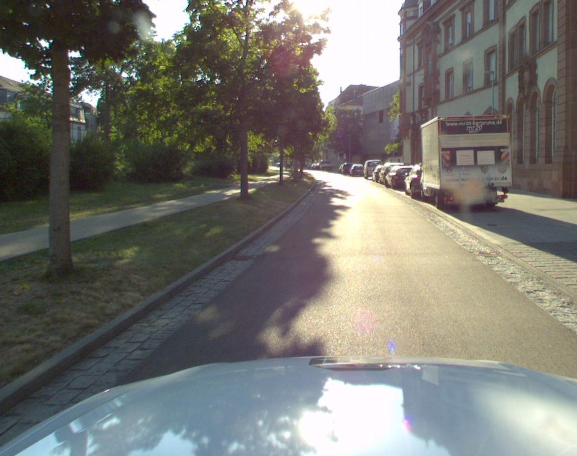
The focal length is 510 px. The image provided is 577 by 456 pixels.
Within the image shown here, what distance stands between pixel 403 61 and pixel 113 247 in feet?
160

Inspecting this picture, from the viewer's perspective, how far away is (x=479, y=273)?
23.5 ft

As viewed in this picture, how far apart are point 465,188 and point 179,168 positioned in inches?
672

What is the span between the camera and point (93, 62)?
229 inches

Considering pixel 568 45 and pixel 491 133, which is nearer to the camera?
pixel 491 133

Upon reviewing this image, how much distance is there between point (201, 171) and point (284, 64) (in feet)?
72.1

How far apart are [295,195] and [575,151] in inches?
470

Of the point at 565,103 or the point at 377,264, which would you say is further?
the point at 565,103

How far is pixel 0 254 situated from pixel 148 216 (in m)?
5.40

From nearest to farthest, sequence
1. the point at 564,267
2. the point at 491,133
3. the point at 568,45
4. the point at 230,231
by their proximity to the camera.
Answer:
the point at 564,267, the point at 230,231, the point at 491,133, the point at 568,45

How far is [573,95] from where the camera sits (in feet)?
62.5

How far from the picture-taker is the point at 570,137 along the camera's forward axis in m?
19.3

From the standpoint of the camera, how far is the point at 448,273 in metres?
7.25

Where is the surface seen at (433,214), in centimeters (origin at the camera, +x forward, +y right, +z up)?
(1587, 465, 44)

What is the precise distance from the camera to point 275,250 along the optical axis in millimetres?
9817

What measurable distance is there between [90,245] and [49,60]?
3.98 metres

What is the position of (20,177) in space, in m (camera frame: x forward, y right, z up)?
(15.47, -7.59, 1.51)

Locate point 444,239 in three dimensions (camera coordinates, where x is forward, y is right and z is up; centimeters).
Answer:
(1031, 325, -23)

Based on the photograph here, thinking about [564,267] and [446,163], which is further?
[446,163]

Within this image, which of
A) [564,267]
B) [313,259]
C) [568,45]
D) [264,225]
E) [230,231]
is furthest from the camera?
[568,45]

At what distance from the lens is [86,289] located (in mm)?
6181

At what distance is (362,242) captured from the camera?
33.5ft

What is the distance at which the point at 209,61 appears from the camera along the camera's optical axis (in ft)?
49.1
